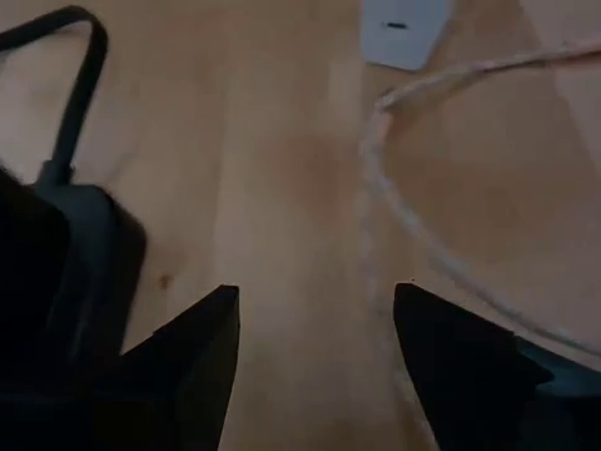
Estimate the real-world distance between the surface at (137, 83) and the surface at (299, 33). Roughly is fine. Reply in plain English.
I'd say 8 cm.
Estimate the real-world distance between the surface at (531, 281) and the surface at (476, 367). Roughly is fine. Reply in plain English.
I'd say 6 cm.
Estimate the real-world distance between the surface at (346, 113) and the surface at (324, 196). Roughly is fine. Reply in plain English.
I'd say 4 cm.
